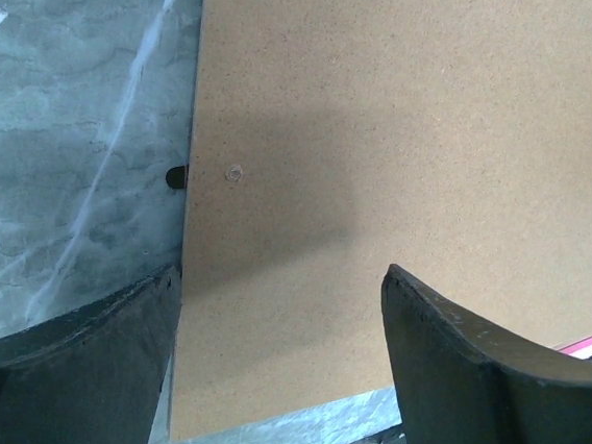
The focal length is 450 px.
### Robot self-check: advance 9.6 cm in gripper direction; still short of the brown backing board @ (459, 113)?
No.

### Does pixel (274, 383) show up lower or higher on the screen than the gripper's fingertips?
Lower.

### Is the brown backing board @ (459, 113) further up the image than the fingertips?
Yes.

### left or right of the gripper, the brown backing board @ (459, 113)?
Right.

